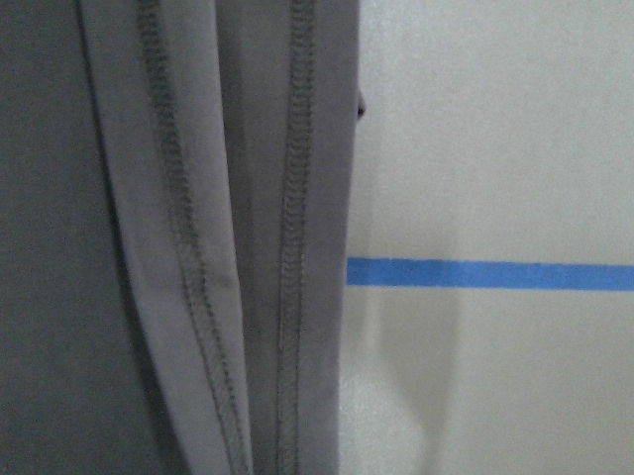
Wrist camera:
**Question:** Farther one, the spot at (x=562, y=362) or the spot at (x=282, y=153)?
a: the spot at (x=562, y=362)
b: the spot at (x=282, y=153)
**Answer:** a

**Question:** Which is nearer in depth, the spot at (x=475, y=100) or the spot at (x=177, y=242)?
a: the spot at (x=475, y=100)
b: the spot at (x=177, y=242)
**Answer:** b

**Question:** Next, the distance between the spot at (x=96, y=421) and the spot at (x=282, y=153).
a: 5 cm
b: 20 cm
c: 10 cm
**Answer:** c

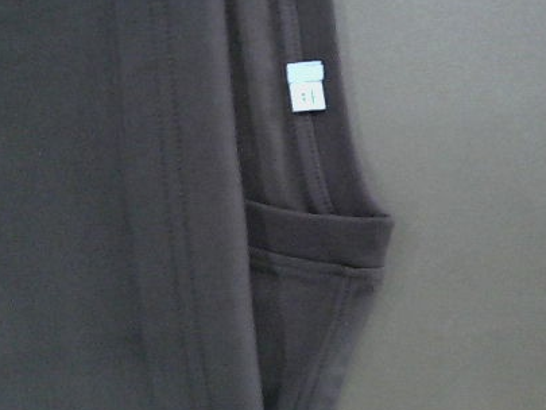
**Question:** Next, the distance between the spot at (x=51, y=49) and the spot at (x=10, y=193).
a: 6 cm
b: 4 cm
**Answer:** a

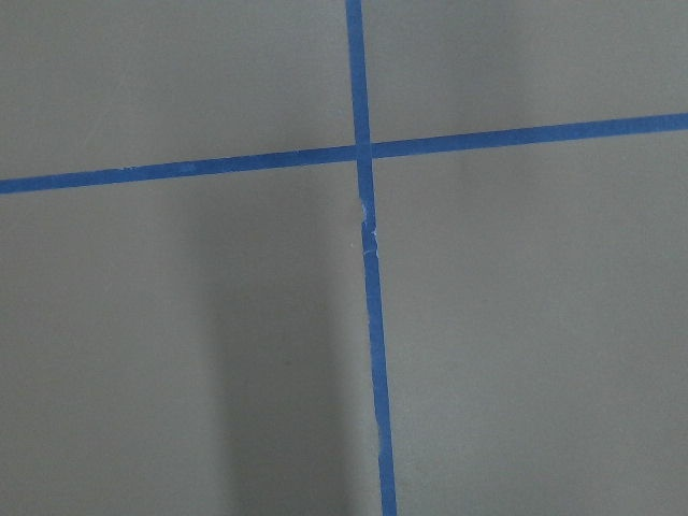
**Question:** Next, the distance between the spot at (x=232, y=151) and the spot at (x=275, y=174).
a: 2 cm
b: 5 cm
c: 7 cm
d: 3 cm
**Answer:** d

